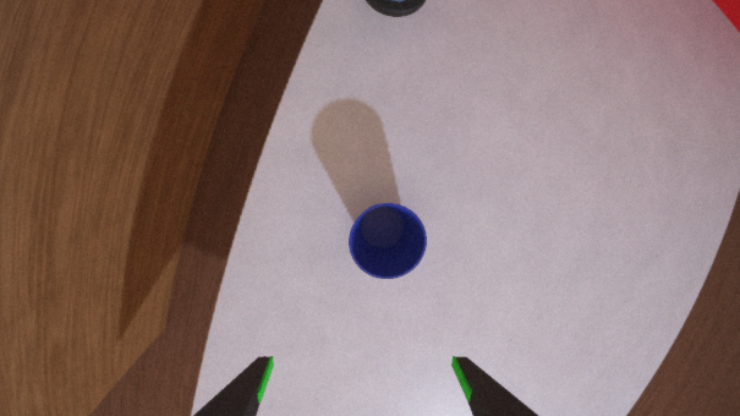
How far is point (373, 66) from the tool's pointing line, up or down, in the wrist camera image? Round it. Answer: Up by 21 cm
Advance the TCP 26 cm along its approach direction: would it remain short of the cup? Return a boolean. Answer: True
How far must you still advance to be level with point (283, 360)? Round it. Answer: 37 cm
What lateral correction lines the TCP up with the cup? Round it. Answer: Right by 5 cm
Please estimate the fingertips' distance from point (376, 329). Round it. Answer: 41 cm
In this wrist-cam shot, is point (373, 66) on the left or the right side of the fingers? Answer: Right
